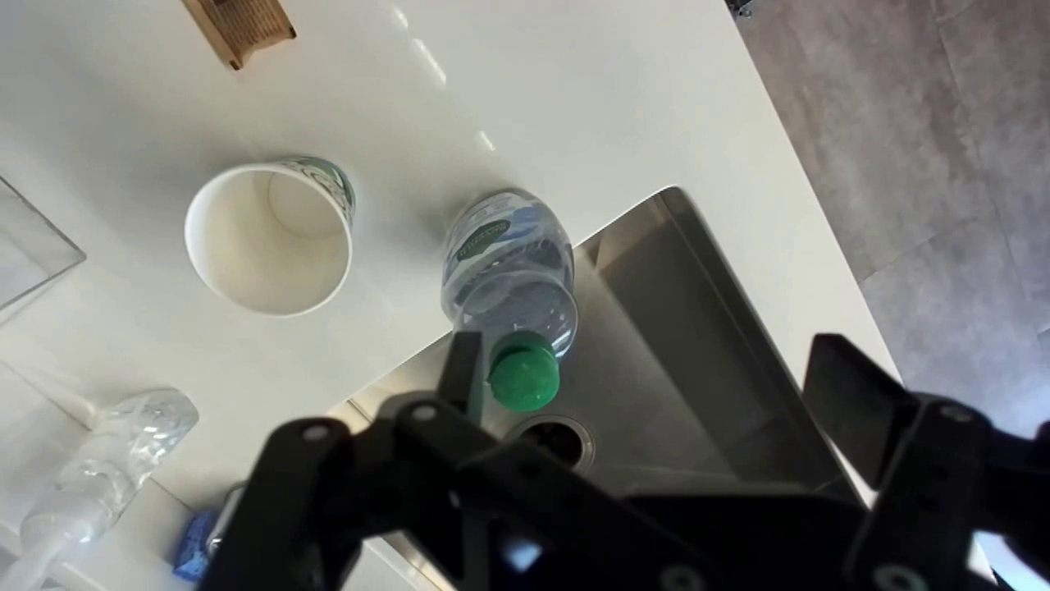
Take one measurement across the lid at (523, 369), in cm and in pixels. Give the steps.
True size ≈ 3.4 cm
Edge pixels: (523, 332), (523, 411)
Apparent size = 411 - 332 = 79 px
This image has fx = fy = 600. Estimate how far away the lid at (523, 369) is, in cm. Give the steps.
Distance = focal length * true size / apparent size = 600 * 3.4 / 79 = 25.8 cm
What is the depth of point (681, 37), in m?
0.421
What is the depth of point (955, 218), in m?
1.471
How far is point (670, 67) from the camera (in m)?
0.428
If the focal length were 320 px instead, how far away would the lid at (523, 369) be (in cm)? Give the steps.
Distance = focal length * true size / apparent size = 320 * 3.4 / 79 = 13.8 cm
